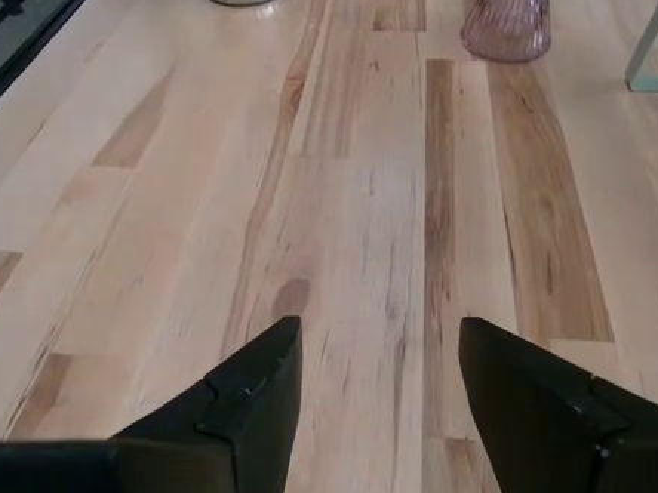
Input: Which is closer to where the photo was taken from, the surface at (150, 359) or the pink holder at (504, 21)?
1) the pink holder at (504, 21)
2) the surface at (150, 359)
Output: 2
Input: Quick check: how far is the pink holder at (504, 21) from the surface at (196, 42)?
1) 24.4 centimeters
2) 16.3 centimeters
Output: 1
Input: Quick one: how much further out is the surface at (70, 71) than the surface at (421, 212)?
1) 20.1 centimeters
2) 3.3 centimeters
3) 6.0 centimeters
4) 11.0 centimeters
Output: 4
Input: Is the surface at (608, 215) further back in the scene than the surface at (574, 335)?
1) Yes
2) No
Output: 1
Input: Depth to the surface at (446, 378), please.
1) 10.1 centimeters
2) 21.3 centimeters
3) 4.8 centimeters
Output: 2
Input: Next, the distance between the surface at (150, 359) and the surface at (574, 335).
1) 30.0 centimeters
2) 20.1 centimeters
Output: 2
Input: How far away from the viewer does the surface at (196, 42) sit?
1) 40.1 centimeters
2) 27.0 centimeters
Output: 1
